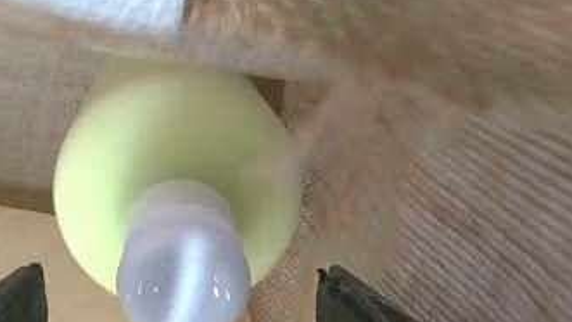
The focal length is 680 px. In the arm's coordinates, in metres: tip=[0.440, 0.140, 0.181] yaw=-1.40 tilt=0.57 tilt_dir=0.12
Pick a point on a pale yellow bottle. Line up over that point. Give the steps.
Pale yellow bottle: at (197, 141)
Where the gripper would land: (179, 289)
Gap right in the picture: about 0.005 m
Gap up in the picture: about 0.029 m
Picture right, in the arm's axes = (cos(yaw), sin(yaw)) = (cos(-1.40), sin(-1.40)) = (0.170, -0.985)
Picture up, in the arm's axes = (-sin(yaw), cos(yaw)) = (0.985, 0.170)
Move = gap right * picture right + gap up * picture up = 0.005 * (0.170, -0.985) + 0.029 * (0.985, 0.170) = (0.029, 0.000) m
Goal = tip + move = (0.440, 0.140) + (0.029, 0.000) = (0.469, 0.140) m
Distance to move = sqrt(0.029^2 + 0.000^2) = 0.029 m
Lined up before the move (within 0.02 m)? 0.029 >= 0.02, so no
